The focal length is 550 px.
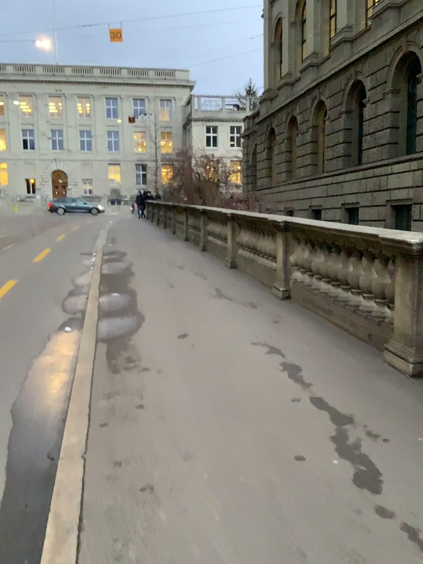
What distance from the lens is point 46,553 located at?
2.34m

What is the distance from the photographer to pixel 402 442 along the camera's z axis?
3.19 m

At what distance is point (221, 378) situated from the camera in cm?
442

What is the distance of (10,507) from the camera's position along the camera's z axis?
9.29 ft

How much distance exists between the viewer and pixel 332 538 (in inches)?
93.8

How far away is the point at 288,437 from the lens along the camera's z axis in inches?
132

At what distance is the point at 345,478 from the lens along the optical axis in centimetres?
284

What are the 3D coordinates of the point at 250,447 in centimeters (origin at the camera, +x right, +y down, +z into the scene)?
(23, 98, 324)

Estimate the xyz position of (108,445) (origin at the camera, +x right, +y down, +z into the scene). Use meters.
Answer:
(-0.62, 0.99, 3.33)

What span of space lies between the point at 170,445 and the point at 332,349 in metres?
2.19

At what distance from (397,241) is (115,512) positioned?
3.01m

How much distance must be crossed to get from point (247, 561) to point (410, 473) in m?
1.08

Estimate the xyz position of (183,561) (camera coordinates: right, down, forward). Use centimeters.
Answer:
(-12, 115, 227)

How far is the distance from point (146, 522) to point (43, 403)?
1950 millimetres

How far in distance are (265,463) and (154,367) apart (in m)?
1.86

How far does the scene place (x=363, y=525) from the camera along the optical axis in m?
2.46

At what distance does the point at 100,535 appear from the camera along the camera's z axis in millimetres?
2449
